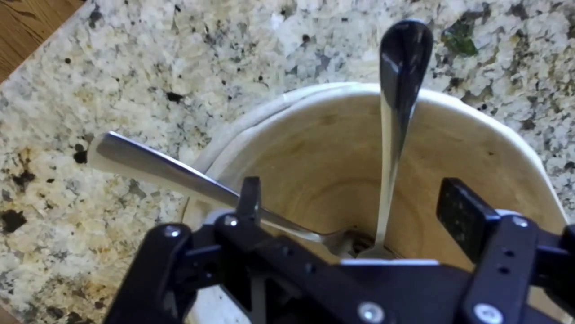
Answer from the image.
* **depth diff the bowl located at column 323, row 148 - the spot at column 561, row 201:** -4.0 centimeters.
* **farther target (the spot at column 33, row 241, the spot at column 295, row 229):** The spot at column 33, row 241.
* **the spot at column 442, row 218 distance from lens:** 15.5 centimeters.
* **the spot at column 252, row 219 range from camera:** 12.3 centimeters.
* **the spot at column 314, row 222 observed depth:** 23.1 centimeters.
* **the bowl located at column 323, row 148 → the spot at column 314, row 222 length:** 5.6 centimeters.
